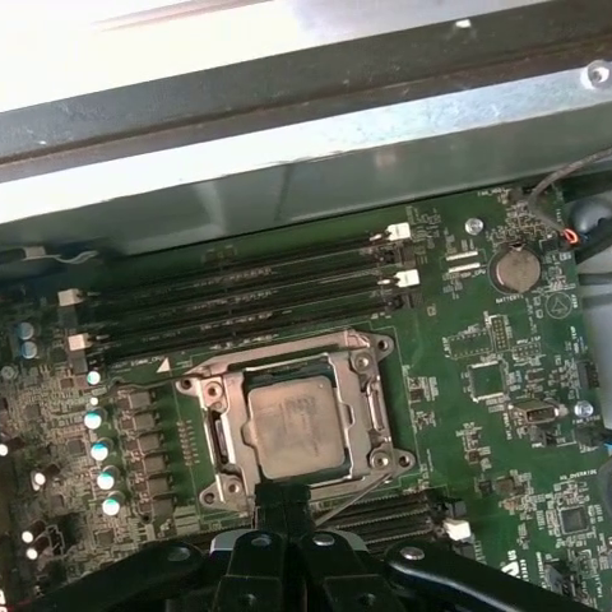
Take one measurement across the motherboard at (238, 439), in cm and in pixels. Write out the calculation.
Actual span ≈ 27.7 cm
Endpoints: (14, 470), (594, 392)
Span in the image = √((594 − 14)² + (470 − 392)²) = 585 px
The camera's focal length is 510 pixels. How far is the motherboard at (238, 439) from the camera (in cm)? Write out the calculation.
Depth = focal length × actual span / span in the image = 510 × 27.7 / 585 = 24.1 cm
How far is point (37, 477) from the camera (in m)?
0.228
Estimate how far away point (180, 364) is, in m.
0.238
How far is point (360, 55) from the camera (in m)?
0.086
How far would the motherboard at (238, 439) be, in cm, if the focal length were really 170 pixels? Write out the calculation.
Depth = focal length × actual span / span in the image = 170 × 27.7 / 585 = 8.0 cm
